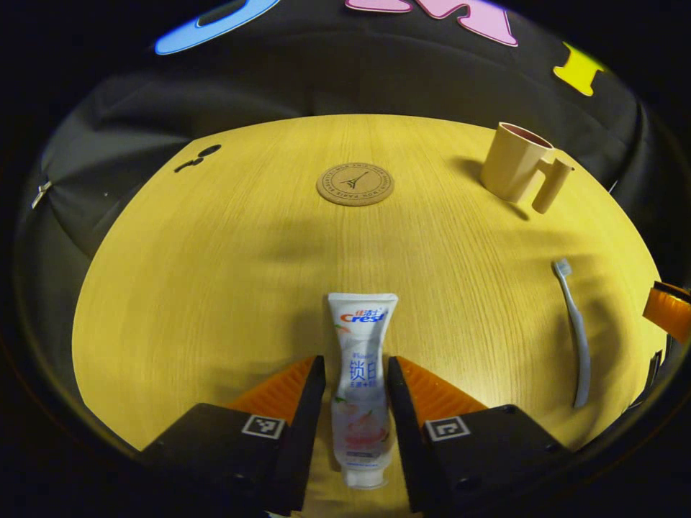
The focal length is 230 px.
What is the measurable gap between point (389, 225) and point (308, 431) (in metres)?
0.201

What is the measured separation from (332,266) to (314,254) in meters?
0.022

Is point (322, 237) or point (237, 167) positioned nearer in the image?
point (322, 237)

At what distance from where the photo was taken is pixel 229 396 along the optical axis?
131mm

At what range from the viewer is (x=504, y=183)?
8.85 inches

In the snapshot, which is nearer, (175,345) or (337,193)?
(175,345)

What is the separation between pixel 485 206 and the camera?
0.773 ft

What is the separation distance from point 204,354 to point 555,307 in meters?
0.333

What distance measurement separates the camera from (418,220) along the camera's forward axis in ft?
0.732

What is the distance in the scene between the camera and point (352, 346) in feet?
0.412

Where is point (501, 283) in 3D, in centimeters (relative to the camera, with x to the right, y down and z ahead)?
(14.3, 2.4, 17.7)

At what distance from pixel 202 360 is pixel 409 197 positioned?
27.7cm

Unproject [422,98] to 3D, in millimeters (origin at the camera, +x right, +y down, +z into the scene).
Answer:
(159, -405, 371)

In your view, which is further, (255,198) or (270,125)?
(270,125)

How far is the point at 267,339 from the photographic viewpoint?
0.160m

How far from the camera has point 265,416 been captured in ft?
0.225

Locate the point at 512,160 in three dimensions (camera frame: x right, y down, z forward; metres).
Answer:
(0.190, -0.133, 0.192)

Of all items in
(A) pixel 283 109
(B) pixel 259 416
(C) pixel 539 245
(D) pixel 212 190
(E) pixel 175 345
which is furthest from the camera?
(A) pixel 283 109

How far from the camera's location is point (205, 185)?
0.287m

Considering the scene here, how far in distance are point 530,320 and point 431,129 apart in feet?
1.368

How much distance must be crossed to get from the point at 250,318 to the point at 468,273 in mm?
192

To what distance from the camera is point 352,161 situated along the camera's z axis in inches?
11.57

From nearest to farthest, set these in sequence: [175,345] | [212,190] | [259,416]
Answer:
[259,416], [175,345], [212,190]
